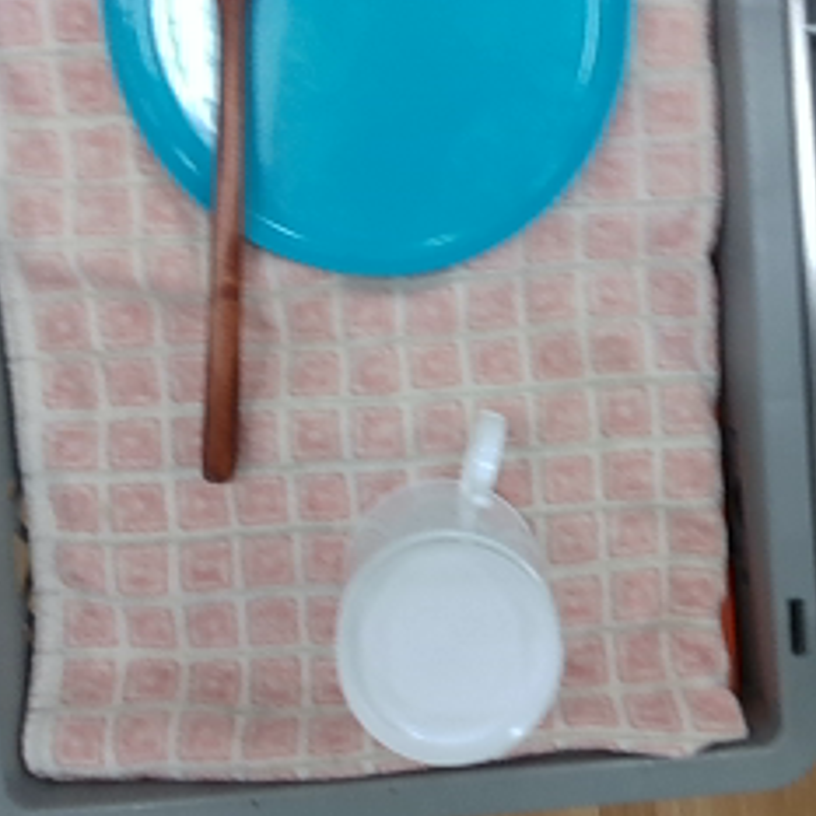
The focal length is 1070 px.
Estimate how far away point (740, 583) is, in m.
0.397
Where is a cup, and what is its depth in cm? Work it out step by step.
Location: (450, 632)
Endpoints: (338, 628), (543, 569)
Size in the image = sqrt((543 - 338)^2 + (628 - 569)^2) = 213 px
True size: about 6.2 cm
Distance from the camera = focal length * true size / size in the image = 1070 * 6.2 / 213 = 31.1 cm
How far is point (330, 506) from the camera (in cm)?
38.4
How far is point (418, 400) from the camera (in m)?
0.379
